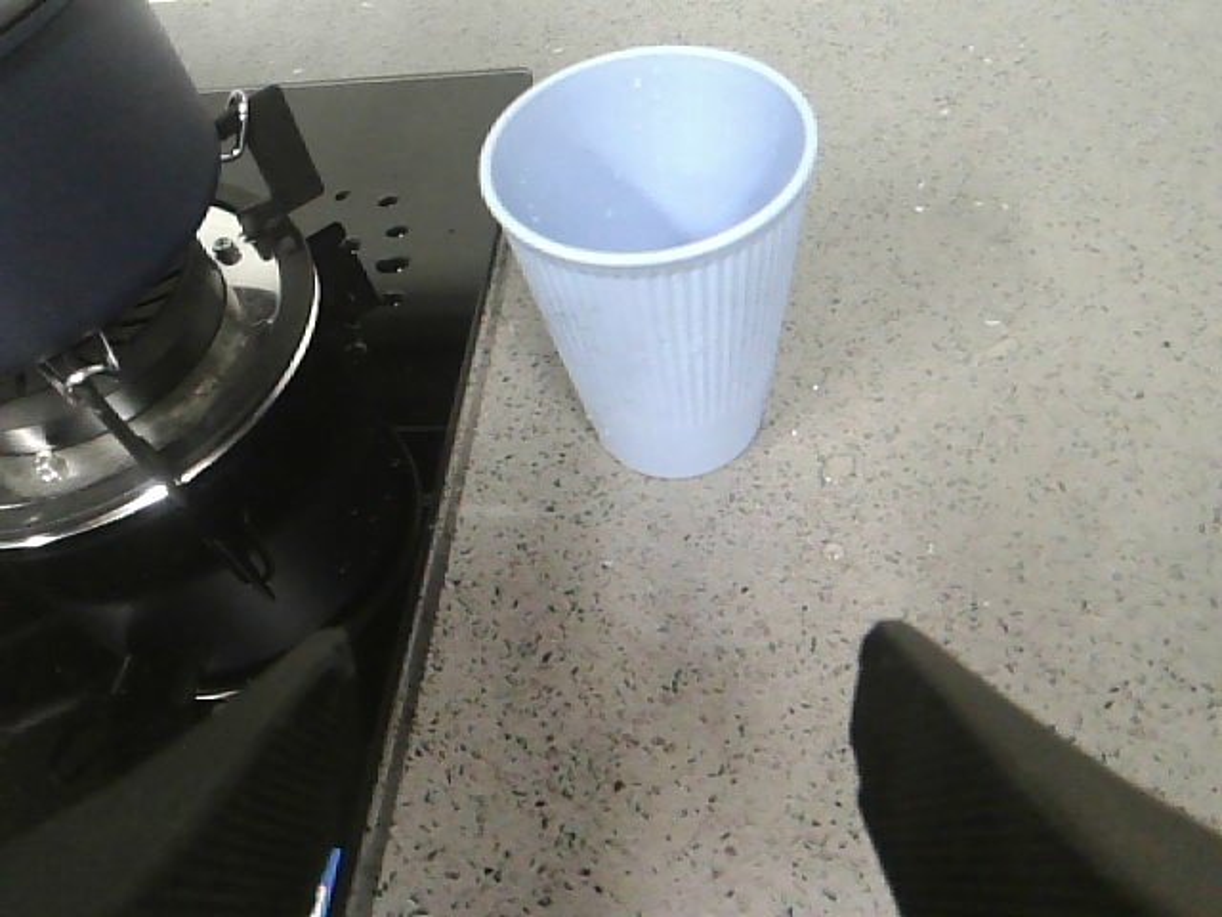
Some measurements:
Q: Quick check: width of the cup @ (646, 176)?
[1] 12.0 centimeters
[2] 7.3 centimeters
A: [2] 7.3 centimeters
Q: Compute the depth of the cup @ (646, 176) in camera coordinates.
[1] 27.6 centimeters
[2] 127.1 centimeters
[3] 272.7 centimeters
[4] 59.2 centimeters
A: [1] 27.6 centimeters
